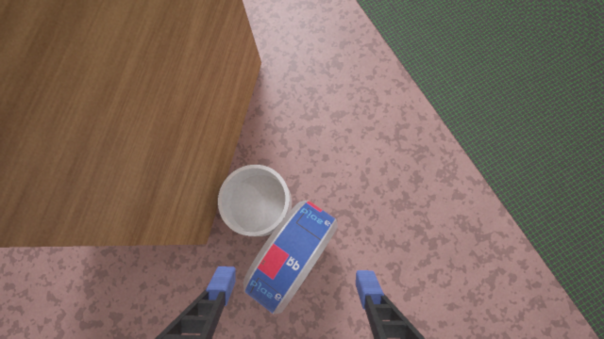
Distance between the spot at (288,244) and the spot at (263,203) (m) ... 0.095
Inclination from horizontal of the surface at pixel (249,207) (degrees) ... 0
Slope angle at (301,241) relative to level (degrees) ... 18
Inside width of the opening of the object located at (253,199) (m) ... 0.056
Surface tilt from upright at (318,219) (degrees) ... 38
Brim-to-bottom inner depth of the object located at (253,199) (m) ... 0.027
